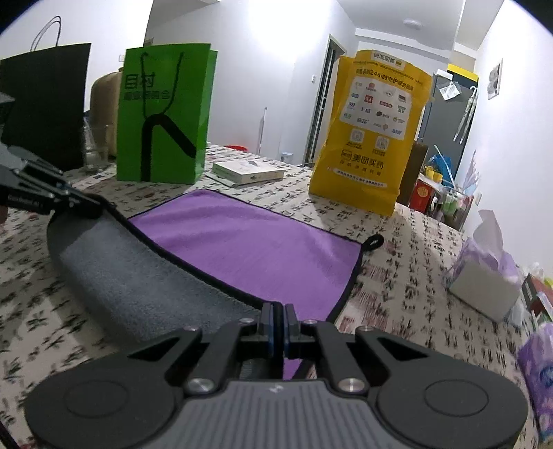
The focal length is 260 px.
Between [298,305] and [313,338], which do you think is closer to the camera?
[313,338]

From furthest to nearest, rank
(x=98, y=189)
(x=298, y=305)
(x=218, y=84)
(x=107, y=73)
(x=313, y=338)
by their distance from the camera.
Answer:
(x=218, y=84) > (x=107, y=73) > (x=98, y=189) > (x=298, y=305) > (x=313, y=338)

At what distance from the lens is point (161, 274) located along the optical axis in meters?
0.208

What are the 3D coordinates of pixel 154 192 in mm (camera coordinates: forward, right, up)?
(399, -213, 96)

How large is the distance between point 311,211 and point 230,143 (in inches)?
116.93

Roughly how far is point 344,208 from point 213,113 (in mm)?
3152

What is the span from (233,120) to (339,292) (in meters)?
3.149

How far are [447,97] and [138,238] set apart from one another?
10.317 ft

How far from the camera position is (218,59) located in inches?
102.33

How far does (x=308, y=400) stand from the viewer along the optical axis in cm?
5.1

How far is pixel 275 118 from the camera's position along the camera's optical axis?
105.06 inches

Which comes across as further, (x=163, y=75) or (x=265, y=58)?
(x=265, y=58)

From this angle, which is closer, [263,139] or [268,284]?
[268,284]

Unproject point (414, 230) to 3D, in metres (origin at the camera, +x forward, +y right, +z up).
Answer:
(0.461, 0.271, 0.037)

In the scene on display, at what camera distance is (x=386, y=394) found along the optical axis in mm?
49

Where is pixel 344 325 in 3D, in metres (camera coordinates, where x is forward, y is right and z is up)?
(0.223, 0.061, -0.070)

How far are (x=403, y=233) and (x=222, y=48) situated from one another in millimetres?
3426

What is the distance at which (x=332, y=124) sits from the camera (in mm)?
435

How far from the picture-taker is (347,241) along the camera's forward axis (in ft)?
1.158

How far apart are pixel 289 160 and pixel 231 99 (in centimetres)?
108.7

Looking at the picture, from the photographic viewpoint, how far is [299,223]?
36.8 cm

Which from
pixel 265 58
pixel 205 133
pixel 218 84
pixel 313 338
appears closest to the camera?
pixel 313 338

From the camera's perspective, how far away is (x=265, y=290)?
0.797 ft
